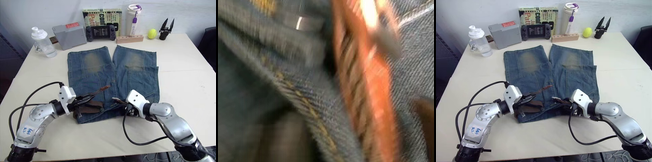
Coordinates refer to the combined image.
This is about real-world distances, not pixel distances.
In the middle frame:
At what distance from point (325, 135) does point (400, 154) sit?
3.0 centimetres

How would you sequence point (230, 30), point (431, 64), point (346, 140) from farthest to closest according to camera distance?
point (431, 64), point (230, 30), point (346, 140)

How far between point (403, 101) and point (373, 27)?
4.4cm

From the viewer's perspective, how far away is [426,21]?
0.131 meters

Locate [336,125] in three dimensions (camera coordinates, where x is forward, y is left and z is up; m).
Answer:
(0.079, -0.003, -0.011)

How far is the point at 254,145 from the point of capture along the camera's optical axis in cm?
6.8

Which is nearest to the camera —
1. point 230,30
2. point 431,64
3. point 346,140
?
point 346,140

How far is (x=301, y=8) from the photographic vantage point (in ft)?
0.358

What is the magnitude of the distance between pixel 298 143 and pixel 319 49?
1.18 inches

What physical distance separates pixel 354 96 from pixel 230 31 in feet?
0.147

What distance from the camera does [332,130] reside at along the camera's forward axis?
0.079 meters

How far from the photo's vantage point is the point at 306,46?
0.294 ft

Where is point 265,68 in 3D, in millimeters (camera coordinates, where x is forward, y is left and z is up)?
(91, 17, 3)

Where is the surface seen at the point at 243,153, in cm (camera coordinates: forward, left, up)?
(6.7, 1.7, -1.5)

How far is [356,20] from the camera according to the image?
0.266 ft

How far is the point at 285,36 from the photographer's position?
0.091m

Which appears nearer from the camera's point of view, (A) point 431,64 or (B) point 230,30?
(B) point 230,30

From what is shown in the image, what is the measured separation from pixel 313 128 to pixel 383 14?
3.5cm

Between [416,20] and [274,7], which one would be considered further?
[416,20]

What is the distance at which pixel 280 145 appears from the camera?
0.068 metres

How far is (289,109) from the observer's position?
80 millimetres

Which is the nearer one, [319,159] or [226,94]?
[319,159]
